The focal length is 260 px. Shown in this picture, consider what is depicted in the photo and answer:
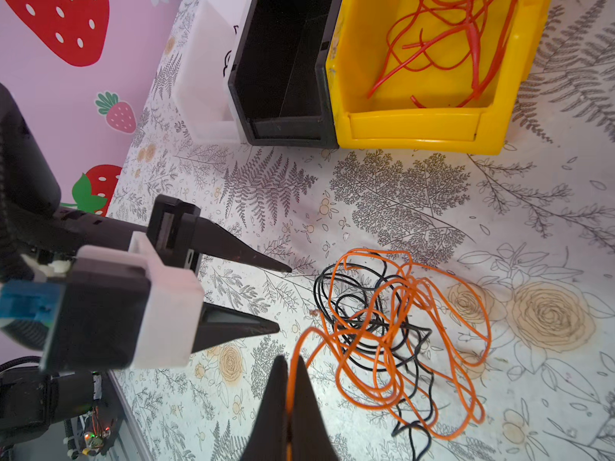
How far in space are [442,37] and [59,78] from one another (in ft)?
2.26

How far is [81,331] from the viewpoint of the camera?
78 mm

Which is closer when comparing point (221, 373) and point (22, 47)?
point (221, 373)

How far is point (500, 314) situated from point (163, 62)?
708 millimetres

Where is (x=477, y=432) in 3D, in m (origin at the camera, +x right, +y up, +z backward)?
(0.111, -0.125, -0.183)

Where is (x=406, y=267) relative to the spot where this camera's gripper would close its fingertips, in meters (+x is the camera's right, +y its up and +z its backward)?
(0.089, 0.020, -0.126)

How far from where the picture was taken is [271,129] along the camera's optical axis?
0.28m

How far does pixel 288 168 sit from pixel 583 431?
29.0 cm

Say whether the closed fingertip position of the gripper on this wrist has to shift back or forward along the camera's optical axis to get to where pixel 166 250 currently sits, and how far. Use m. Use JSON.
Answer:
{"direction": "forward", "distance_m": 0.066}

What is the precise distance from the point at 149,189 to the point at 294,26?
0.37 metres

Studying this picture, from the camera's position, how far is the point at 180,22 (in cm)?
53.7

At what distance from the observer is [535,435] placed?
16.9 centimetres

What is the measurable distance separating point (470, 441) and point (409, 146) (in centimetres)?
19.7

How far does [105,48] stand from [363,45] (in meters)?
0.62

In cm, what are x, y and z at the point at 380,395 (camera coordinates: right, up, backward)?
(5.4, -11.5, -20.1)

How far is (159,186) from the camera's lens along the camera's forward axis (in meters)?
0.46

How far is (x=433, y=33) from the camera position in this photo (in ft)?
0.78

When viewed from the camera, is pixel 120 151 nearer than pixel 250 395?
No

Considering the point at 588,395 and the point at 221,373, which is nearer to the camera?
the point at 588,395

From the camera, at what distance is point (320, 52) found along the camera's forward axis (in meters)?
0.20

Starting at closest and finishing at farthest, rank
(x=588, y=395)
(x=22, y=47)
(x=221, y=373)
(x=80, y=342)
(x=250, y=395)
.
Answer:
(x=80, y=342) → (x=588, y=395) → (x=250, y=395) → (x=221, y=373) → (x=22, y=47)

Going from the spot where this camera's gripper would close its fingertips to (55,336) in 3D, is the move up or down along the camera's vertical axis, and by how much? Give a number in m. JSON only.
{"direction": "up", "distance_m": 0.017}

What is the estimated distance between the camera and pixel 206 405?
0.31 metres

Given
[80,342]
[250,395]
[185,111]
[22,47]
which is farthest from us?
[22,47]

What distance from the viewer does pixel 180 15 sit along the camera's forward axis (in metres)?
0.55

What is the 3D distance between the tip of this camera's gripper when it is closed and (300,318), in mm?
172

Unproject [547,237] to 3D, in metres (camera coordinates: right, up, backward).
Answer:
(0.156, -0.004, -0.181)
